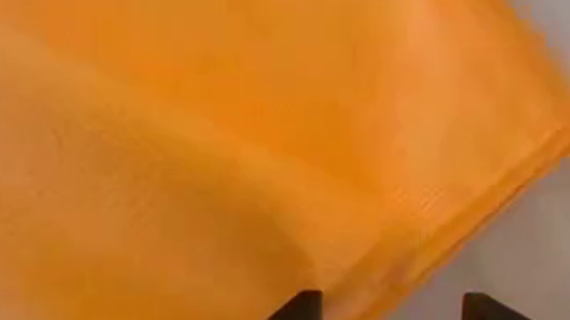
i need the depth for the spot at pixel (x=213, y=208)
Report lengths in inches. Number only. 5.6
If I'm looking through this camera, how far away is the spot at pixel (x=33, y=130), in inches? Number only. 5.4
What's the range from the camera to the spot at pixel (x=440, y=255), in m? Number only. 0.162
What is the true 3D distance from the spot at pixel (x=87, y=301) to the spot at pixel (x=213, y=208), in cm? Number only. 3.6
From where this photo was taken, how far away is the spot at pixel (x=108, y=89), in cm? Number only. 14.7
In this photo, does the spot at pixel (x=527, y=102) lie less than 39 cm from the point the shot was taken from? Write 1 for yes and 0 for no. 1
